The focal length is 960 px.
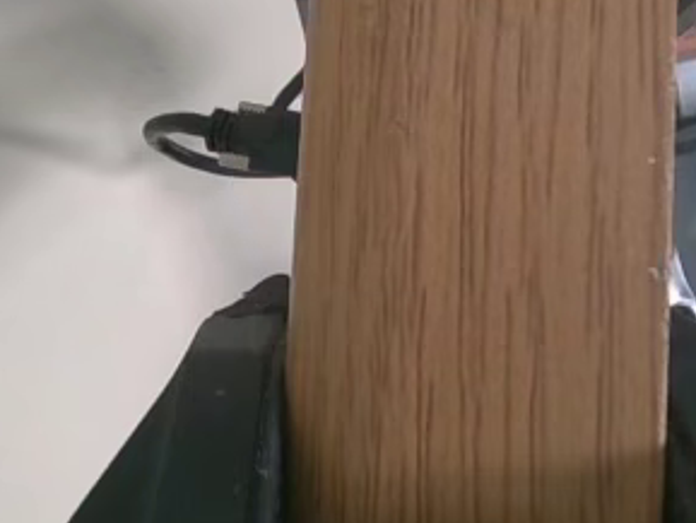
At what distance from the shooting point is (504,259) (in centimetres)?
7.1

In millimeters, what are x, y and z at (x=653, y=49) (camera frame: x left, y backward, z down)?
(-23, -72, -16)

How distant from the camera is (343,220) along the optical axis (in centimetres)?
7.3

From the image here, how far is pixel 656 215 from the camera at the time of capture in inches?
2.78

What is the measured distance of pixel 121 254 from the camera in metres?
0.320

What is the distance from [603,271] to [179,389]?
0.034 metres

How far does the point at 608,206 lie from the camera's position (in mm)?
70

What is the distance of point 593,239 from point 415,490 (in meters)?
0.023

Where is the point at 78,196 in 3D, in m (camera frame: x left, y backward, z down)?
(0.086, -0.301, -0.021)

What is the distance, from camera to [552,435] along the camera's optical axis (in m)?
0.070

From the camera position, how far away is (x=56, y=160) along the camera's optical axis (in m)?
0.294

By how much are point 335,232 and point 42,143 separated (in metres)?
0.237

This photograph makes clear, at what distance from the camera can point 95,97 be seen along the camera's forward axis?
1.052ft

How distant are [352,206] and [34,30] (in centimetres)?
25.3

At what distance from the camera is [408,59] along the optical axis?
0.239 ft

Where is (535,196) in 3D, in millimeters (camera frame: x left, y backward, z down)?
(-14, -71, -5)

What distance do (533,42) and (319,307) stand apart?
2.6 cm

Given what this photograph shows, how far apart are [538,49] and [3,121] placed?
23.3cm
